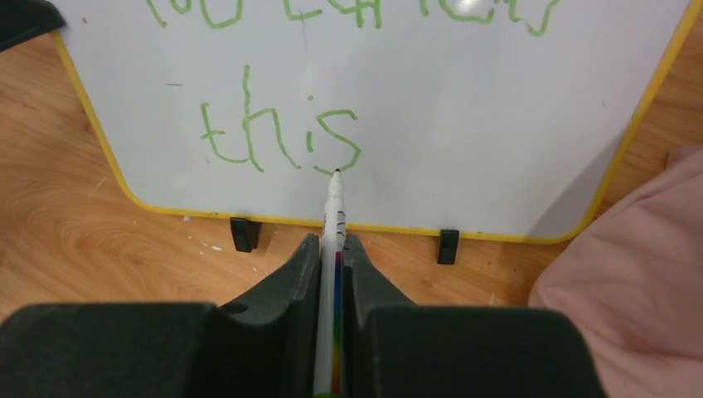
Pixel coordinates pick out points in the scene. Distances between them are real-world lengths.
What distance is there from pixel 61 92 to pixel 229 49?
0.271 m

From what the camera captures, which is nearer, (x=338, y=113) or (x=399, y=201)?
(x=338, y=113)

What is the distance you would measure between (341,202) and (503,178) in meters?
0.121

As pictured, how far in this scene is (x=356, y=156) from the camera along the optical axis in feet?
0.773

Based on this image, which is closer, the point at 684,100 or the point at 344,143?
the point at 344,143

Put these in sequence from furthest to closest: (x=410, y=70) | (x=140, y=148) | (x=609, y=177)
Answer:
(x=140, y=148) → (x=609, y=177) → (x=410, y=70)

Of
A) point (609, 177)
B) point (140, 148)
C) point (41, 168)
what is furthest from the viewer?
point (41, 168)

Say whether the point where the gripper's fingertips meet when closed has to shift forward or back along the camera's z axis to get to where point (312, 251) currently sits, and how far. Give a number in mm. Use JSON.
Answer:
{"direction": "back", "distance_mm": 28}

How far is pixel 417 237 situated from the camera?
293 millimetres

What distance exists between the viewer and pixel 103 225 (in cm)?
31.2

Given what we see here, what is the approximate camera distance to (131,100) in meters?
0.232

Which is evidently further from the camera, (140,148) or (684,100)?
(684,100)

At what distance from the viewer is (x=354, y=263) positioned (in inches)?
4.23

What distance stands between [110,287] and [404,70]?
0.949 ft

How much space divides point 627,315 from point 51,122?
19.67 inches

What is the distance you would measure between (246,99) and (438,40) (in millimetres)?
118

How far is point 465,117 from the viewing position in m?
0.211

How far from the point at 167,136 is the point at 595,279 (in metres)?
0.284

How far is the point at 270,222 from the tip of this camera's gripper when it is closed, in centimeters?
16.7

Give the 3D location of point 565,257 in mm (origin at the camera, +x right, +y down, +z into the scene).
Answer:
(126, 35, 206)

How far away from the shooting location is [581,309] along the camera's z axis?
8.77 inches

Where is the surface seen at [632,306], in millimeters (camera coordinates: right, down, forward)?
(163, 63, 202)

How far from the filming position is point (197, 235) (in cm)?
30.4

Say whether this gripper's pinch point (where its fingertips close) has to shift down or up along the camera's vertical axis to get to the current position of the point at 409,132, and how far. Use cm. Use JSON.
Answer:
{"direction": "up", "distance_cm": 5.9}

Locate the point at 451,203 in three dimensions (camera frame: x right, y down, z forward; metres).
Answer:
(0.072, 0.005, 0.248)

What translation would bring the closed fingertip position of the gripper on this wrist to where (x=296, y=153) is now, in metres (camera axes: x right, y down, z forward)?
(-0.029, -0.048, 0.091)

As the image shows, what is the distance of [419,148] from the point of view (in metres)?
0.226
